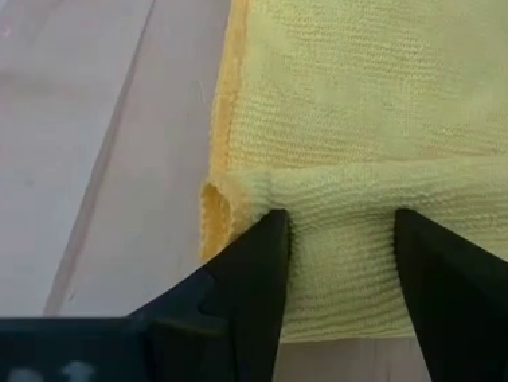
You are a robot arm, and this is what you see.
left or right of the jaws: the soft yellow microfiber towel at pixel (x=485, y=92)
right
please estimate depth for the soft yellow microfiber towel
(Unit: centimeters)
13.1
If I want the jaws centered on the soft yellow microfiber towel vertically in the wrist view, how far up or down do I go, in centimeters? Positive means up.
+2.9
